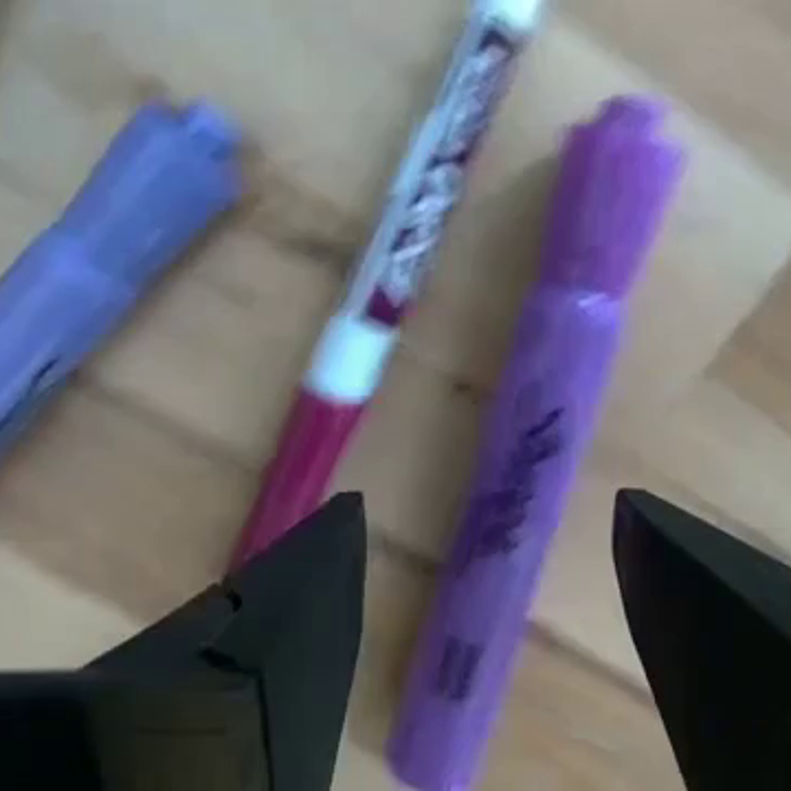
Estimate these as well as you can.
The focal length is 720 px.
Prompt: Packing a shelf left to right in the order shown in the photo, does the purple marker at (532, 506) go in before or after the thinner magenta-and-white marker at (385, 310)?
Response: after

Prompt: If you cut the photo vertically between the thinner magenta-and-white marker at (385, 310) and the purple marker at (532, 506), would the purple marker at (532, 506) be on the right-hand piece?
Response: yes

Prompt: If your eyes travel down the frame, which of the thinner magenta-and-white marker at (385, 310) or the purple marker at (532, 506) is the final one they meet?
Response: the purple marker

